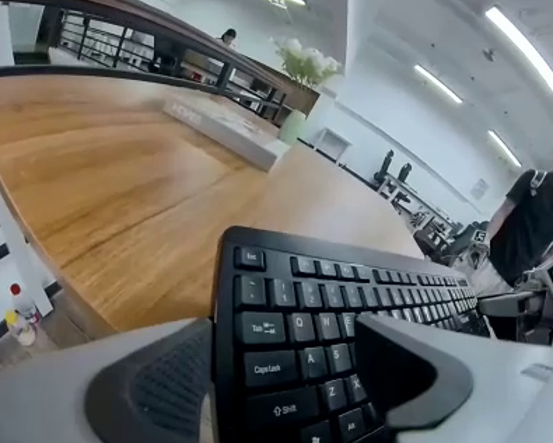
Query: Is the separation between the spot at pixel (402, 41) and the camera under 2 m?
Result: No.
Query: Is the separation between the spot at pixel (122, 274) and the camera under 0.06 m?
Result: No.
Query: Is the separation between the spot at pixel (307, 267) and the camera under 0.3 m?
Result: Yes.
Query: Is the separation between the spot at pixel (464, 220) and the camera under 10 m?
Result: Yes.
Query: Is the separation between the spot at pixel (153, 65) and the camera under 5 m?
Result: Yes.
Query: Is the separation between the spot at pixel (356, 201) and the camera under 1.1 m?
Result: Yes.
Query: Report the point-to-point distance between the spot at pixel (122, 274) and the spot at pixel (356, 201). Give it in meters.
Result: 0.6 m.
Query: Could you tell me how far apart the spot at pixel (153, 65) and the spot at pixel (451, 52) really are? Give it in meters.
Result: 5.4 m.
